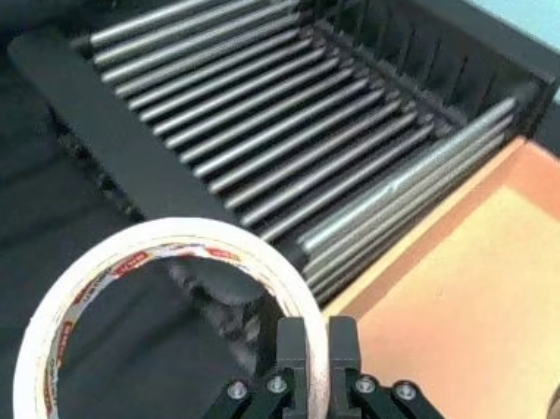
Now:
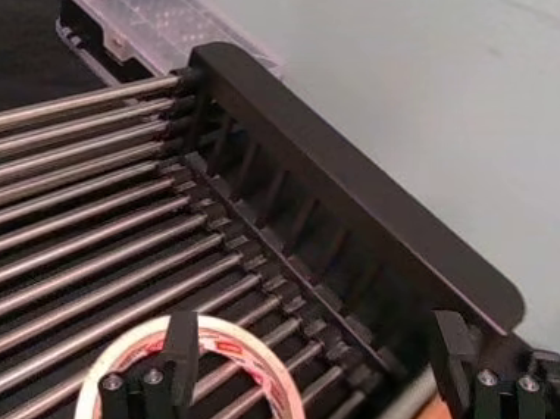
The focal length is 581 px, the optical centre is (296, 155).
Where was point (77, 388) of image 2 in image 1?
[274, 156]
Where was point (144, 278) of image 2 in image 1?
[303, 99]
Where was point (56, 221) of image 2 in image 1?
[239, 71]
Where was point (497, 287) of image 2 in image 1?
[548, 55]
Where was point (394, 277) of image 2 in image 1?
[476, 66]
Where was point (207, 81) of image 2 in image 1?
out of view
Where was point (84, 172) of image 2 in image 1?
[250, 39]
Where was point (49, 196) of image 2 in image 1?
[230, 58]
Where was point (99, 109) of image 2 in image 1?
out of view
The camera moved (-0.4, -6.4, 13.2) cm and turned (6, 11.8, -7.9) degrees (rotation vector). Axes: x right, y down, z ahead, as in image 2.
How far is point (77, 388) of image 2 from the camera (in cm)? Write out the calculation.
Match in image 1: (274, 156)
Lens distortion: small
Corrected for the turn = (274, 156) rotated by (-6, -11.8, 7.9) degrees = (147, 206)
Disparity in y = 206 - 388 = -182 px
Pixels from centre = 206 - 155 = 51 px
Depth = (focal length · move down - pixels from centre · move ahead) / disparity = (581 · (-6.4) - 51 · 13.2) / (-182) = (-3718.4 - 673.2) / (-182) = -4391.6 / (-182) = 24.1 cm
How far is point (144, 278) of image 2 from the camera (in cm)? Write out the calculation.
Match in image 1: (303, 99)
Lens distortion: small
Corrected for the turn = (303, 99) rotated by (-6, -11.8, 7.9) degrees = (186, 153)
Disparity in y = 153 - 278 = -125 px
Pixels from centre = 153 - 155 = -2 px
Depth = (focal length · move down - pixels from centre · move ahead) / disparity = (581 · (-6.4) - (-2) · 13.2) / (-125) = (-3718.4 - (-26.4)) / (-125) = -3692 / (-125) = 29.5 cm
